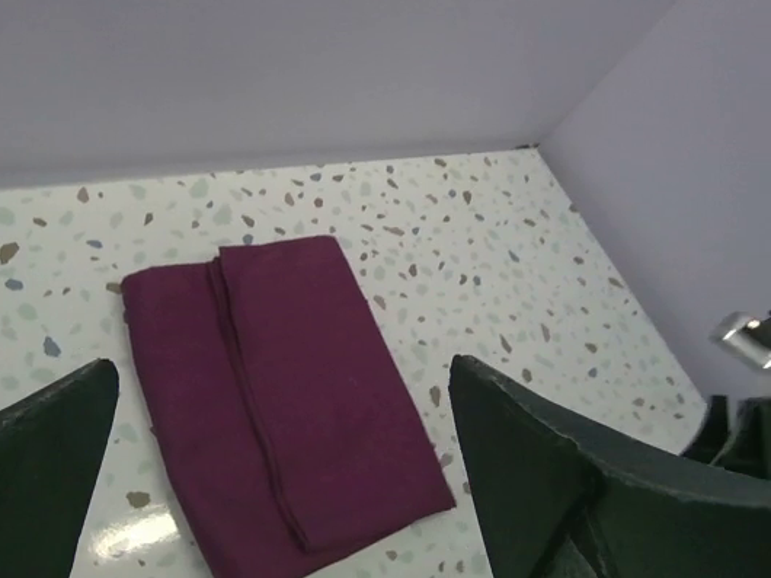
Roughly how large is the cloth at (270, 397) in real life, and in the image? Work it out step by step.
Physical span ≈ 30.1 cm
Edge pixels: (210, 263), (343, 557)
Span in the image = √((343 - 210)² + (557 - 263)²) = 323 px
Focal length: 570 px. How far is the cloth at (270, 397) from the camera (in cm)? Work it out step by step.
Distance from the camera = focal length × physical span / span in the image = 570 × 30.1 / 323 = 53.1 cm
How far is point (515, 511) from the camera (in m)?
0.103
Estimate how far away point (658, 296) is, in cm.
84.3
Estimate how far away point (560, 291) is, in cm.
79.6
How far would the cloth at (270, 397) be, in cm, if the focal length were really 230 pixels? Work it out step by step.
Distance from the camera = focal length × physical span / span in the image = 230 × 30.1 / 323 = 21.4 cm
